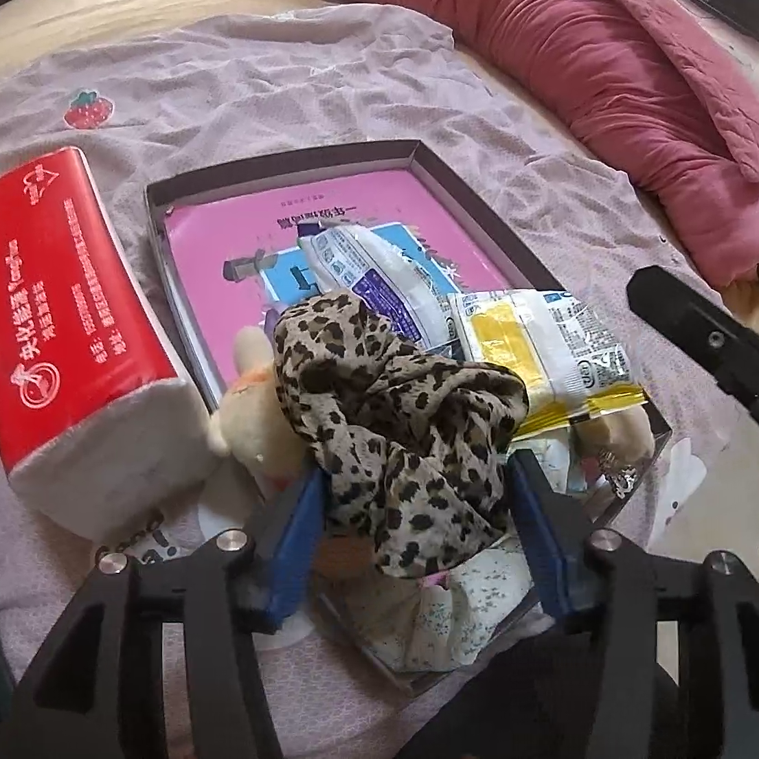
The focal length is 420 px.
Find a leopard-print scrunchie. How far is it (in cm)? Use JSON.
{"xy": [406, 428], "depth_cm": 11.9}
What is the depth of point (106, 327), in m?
0.108
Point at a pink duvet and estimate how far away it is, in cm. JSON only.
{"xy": [597, 44], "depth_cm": 48.7}
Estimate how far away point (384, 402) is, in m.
0.121
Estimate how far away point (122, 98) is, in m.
0.296
